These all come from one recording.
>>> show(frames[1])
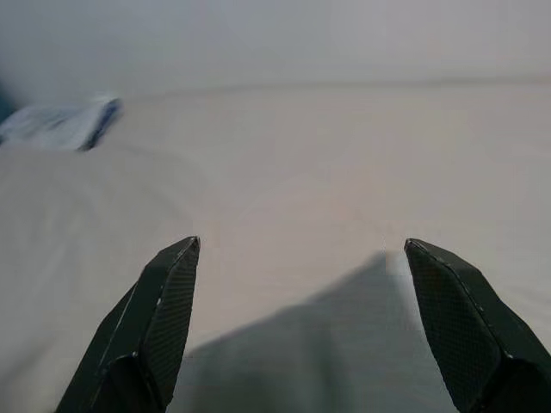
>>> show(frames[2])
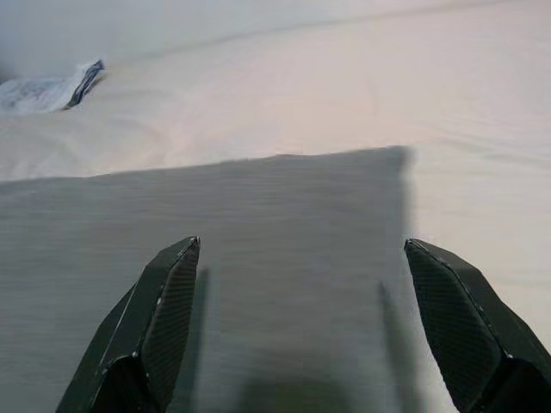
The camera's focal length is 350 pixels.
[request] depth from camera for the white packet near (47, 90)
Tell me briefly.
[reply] Maybe 32.7in.
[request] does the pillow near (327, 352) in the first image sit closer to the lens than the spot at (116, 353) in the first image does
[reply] No
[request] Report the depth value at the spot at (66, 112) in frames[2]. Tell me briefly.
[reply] Looks like 28.8in.
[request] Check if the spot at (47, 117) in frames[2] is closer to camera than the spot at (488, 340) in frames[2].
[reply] No
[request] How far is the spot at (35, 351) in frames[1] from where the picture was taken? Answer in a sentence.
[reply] It's roughly 15.9in from the lens.
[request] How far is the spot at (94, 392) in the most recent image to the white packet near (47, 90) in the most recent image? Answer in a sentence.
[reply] I'd say 38.1in.
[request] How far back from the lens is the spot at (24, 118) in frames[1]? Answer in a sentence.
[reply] The depth is 34.1in.
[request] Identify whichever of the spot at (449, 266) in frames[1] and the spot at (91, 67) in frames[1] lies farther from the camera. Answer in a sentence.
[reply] The spot at (91, 67) in frames[1] is deeper.
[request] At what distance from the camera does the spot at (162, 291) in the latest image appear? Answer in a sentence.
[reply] It's 3.1in away.
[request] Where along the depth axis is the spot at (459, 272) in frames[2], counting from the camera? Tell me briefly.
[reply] Looks like 3.3in.
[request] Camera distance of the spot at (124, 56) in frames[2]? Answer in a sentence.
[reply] That's 33.0in.
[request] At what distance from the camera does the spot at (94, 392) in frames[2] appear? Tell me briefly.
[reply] 2.4in or so.
